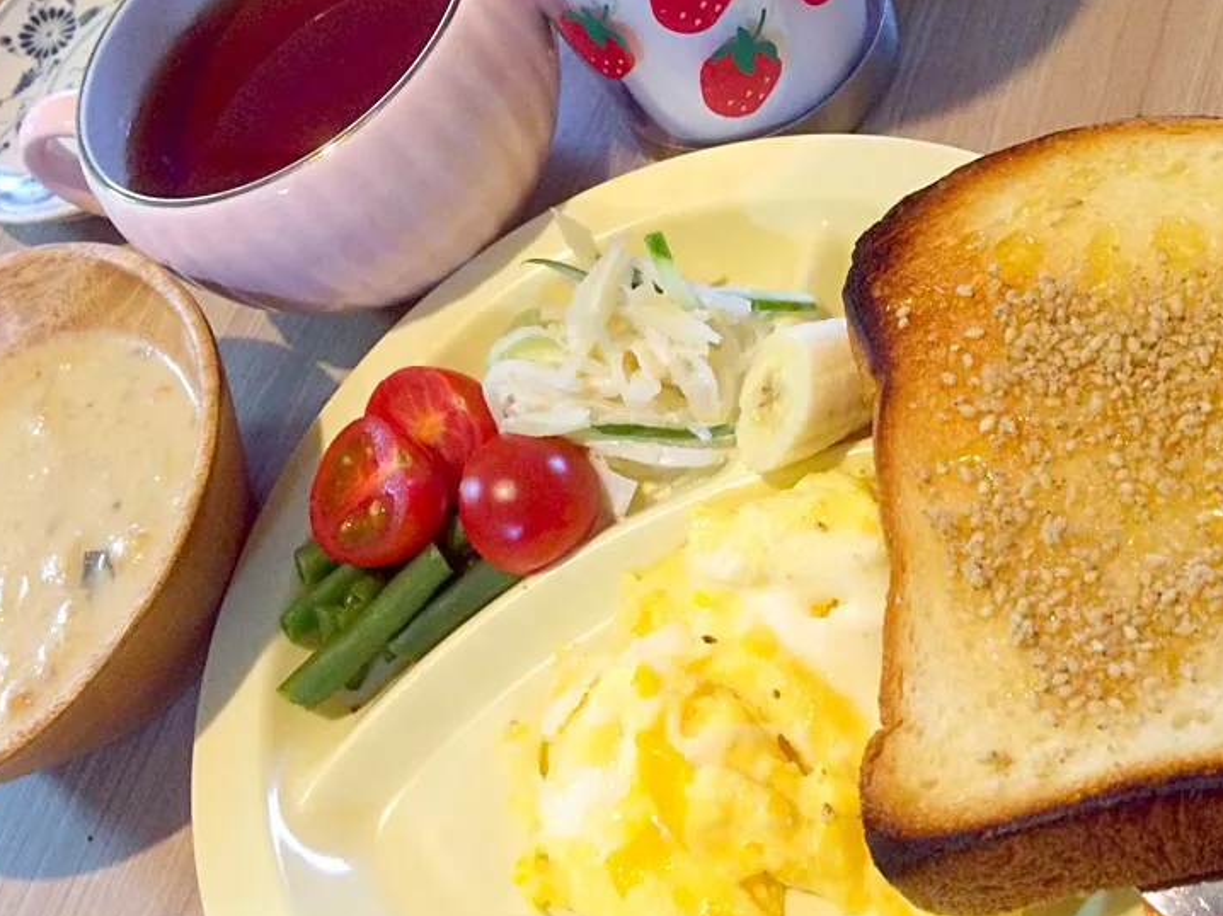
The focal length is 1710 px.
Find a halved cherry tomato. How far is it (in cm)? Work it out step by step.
Position in the image: (377, 496)
Opposite edges: (346, 564), (404, 435)
Size in the image = √((404 − 346)² + (564 − 435)²) = 141 px
Physical size ≈ 2.9 cm
Depth = focal length × physical size ÷ size in the image = 1710 × 2.9 ÷ 141 = 35.2 cm
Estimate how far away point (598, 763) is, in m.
0.328
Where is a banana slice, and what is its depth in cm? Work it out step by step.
Position in the image: (799, 395)
Opposite edges: (753, 469), (847, 320)
Size in the image = √((847 − 753)² + (469 − 320)²) = 176 px
Physical size ≈ 3.5 cm
Depth = focal length × physical size ÷ size in the image = 1710 × 3.5 ÷ 176 = 34.0 cm
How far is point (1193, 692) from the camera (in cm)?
29.1
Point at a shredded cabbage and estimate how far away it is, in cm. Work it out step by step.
Position in the image: (627, 360)
Opposite edges: (488, 370), (794, 315)
Size in the image = √((794 − 488)² + (370 − 315)²) = 311 px
Physical size ≈ 6.6 cm
Depth = focal length × physical size ÷ size in the image = 1710 × 6.6 ÷ 311 = 36.3 cm
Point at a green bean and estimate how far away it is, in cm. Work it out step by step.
Position in the image: (368, 630)
Opposite edges: (290, 700), (443, 557)
Size in the image = √((443 − 290)² + (700 − 557)²) = 209 px
Physical size ≈ 4.3 cm
Depth = focal length × physical size ÷ size in the image = 1710 × 4.3 ÷ 209 = 35.2 cm
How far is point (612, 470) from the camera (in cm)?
36.8
